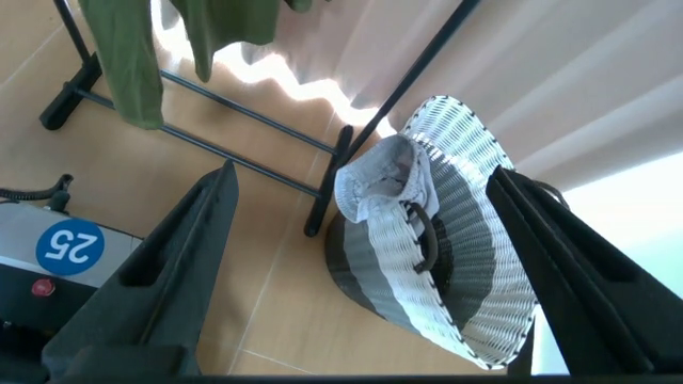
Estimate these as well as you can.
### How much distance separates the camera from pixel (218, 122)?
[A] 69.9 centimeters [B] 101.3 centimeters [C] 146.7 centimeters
B

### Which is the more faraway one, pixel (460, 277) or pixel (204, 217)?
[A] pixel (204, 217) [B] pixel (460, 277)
B

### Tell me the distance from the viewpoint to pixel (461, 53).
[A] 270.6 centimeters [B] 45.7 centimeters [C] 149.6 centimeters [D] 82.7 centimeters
D

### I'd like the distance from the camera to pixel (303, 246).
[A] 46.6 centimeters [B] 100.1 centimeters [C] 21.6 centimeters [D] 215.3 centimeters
B

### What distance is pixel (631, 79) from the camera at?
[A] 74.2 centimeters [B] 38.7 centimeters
A

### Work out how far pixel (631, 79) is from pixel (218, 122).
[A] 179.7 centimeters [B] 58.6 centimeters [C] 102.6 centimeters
C

